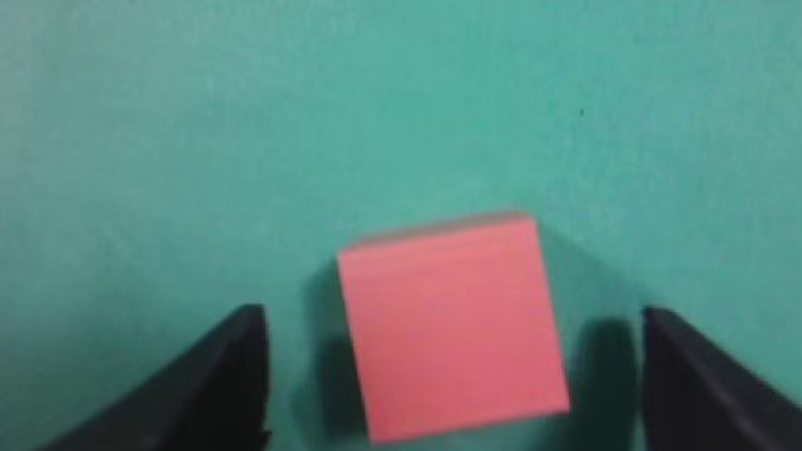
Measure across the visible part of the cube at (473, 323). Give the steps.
True size ~ 3.2 cm
Endpoints: (353, 345), (553, 310)
Apparent size = sqrt((553 - 353)**2 + (345 - 310)**2) = 203 px
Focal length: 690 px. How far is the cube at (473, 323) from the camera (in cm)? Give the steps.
Distance from the camera = focal length * true size / apparent size = 690 * 3.2 / 203 = 10.9 cm
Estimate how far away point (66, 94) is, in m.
0.137
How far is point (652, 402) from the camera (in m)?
0.112
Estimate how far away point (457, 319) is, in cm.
11.0
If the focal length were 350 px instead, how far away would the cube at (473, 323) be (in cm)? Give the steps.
Distance from the camera = focal length * true size / apparent size = 350 * 3.2 / 203 = 5.5 cm
